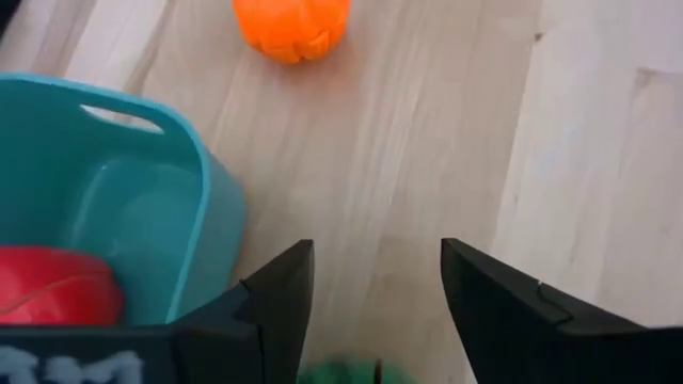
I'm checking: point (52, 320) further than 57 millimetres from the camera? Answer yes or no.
yes
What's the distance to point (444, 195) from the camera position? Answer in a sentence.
The camera depth at point (444, 195) is 156 millimetres.
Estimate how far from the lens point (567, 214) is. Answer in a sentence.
The distance from the camera to point (567, 214) is 150 millimetres.
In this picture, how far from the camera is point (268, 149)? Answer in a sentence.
The distance between the camera and point (268, 149) comes out to 167 millimetres.
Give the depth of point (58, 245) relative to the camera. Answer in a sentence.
The distance between the camera and point (58, 245) comes out to 158 millimetres.
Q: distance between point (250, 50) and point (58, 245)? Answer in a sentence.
The distance from point (250, 50) to point (58, 245) is 130 millimetres.
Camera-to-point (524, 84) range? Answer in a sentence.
From where the picture was taken, point (524, 84) is about 162 millimetres away.
